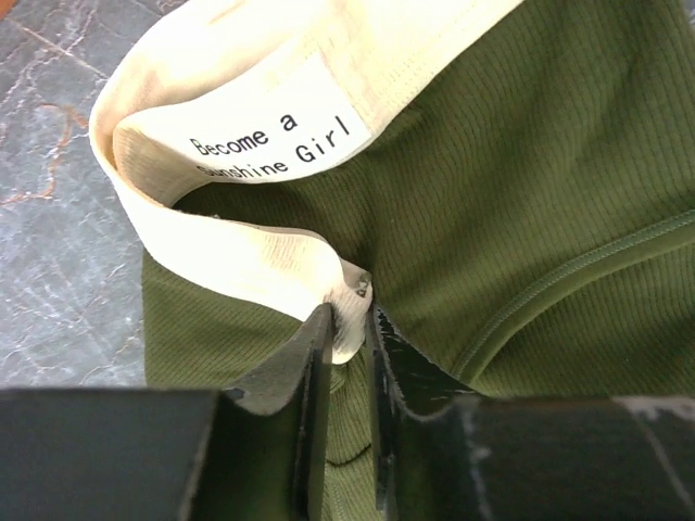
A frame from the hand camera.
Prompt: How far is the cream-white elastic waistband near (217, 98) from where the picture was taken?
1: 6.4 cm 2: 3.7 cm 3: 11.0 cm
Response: 3

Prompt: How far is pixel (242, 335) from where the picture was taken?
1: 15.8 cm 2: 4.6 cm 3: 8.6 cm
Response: 1

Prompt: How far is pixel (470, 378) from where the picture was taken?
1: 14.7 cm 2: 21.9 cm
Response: 1

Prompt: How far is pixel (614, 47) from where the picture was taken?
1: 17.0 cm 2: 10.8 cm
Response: 2

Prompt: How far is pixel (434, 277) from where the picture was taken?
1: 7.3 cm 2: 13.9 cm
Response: 2

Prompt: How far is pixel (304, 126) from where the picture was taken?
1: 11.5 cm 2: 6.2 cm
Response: 1

